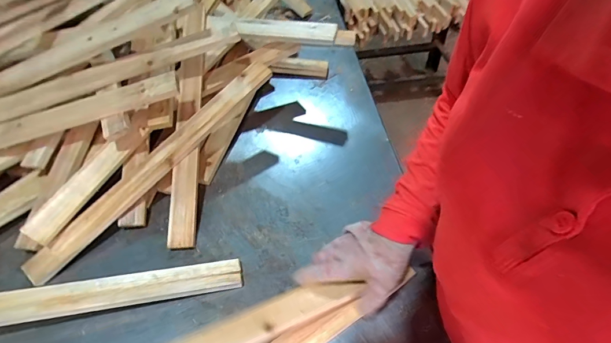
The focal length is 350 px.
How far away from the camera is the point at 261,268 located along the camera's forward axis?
0.53 m

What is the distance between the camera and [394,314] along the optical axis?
1.578 ft

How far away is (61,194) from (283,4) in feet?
2.29

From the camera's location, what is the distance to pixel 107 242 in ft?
1.81

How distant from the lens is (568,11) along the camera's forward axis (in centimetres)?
18.2

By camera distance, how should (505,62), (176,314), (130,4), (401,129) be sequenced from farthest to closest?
(401,129)
(130,4)
(176,314)
(505,62)

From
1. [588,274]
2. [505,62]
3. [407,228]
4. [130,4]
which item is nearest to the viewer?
[588,274]

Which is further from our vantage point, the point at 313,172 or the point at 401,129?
the point at 401,129

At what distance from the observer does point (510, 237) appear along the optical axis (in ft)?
0.67

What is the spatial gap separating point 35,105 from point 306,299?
0.54 m

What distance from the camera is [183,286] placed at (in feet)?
1.61

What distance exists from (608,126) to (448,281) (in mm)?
174

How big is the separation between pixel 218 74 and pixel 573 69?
59.6 cm

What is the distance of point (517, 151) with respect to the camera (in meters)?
0.20

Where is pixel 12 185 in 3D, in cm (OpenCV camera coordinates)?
(-52.0, 2.4, 61.9)

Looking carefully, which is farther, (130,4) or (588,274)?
(130,4)

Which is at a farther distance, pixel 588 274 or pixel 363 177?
pixel 363 177

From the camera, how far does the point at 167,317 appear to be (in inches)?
19.28

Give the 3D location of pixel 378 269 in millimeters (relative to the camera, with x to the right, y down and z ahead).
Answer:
(91, 122, 435)

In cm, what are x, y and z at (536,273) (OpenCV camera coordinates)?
(12.5, 5.5, 18.9)

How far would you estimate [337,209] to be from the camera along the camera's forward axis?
587 mm

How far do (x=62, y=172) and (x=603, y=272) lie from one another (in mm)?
697

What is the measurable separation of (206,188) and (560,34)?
0.55 meters
